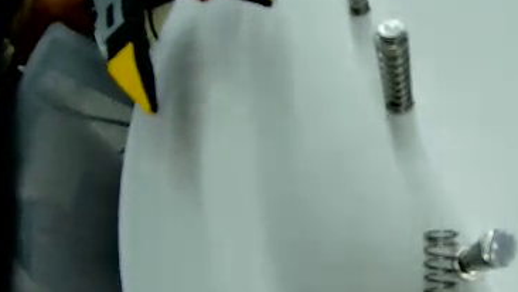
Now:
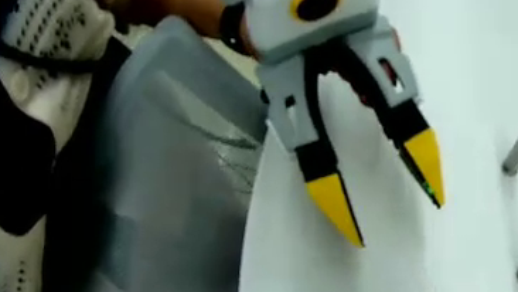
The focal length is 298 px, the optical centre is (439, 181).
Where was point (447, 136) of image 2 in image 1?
[287, 11]
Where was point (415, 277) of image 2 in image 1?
[252, 150]
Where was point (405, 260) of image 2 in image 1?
[241, 136]
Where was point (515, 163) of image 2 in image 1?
out of view
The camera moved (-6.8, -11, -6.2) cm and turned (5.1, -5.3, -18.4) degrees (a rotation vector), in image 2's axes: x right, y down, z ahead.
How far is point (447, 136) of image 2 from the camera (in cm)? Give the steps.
Match in image 1: (287, 11)
Lens distortion: too large to triangulate
Depth ≈ 27.9 cm
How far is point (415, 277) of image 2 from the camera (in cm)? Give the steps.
Match in image 1: (252, 150)
Lens distortion: too large to triangulate
Depth ≈ 22.4 cm
